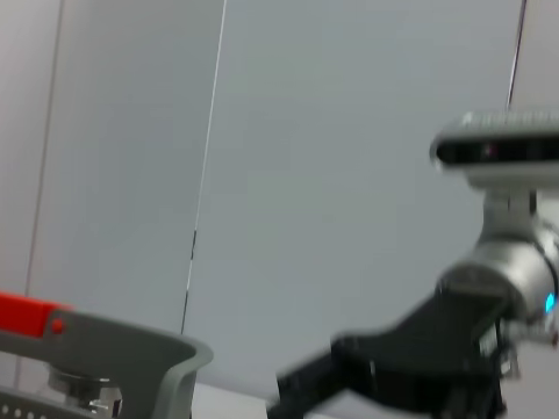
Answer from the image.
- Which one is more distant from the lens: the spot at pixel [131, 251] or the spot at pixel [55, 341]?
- The spot at pixel [131, 251] is further away.
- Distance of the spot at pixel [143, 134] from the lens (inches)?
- Close to 39.1 inches.
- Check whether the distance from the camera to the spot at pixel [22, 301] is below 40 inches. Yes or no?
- Yes.
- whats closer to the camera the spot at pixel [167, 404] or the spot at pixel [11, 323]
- the spot at pixel [167, 404]
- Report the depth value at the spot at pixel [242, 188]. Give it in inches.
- Maybe 37.9 inches.
